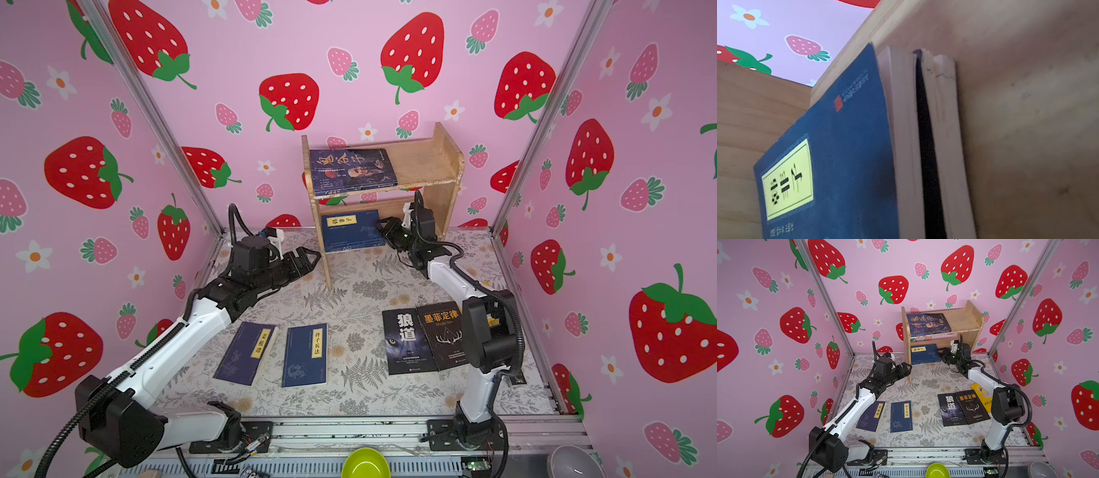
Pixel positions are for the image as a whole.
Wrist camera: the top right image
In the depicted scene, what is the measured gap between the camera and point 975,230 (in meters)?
0.108

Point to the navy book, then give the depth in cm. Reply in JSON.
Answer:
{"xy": [839, 156], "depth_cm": 12.3}

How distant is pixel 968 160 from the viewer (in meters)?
0.117

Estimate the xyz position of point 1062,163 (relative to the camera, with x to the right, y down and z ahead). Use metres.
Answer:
(0.040, 0.010, 0.091)

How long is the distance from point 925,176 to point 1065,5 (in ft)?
0.213

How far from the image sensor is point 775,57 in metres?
0.586

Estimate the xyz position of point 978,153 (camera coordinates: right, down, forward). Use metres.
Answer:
(0.023, 0.011, 0.114)

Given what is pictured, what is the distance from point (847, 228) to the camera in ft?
0.369

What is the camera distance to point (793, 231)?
0.163m

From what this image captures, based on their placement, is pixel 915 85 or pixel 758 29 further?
pixel 758 29

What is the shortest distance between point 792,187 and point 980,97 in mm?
113

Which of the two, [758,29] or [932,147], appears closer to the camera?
[932,147]

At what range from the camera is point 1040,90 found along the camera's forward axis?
0.327 ft

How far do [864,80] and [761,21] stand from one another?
17.72 inches

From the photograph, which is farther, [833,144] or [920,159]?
[833,144]

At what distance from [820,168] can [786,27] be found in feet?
1.380

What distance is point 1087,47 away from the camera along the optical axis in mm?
91

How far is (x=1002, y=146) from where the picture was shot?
10.7 cm
